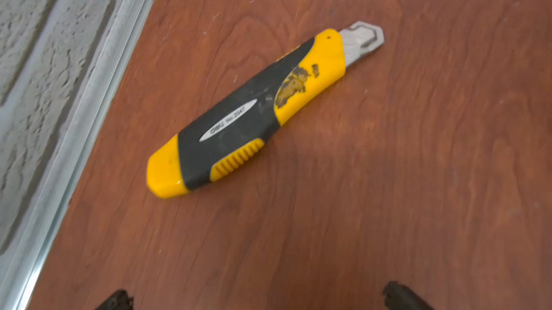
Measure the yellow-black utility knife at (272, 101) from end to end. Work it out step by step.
Real size ≈ 16.0 cm
Edge pixels: (152, 191), (375, 25)
Size in the image = sqrt((375 - 152)^2 + (191 - 25)^2) = 278 px
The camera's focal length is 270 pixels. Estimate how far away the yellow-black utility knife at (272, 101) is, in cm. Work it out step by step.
Distance = focal length * real size / size in the image = 270 * 16.0 / 278 = 15.5 cm
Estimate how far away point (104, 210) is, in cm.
18.2
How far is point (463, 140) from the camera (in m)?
0.138
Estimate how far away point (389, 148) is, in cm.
14.6
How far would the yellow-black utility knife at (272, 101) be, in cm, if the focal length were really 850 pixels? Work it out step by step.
Distance = focal length * real size / size in the image = 850 * 16.0 / 278 = 48.9 cm
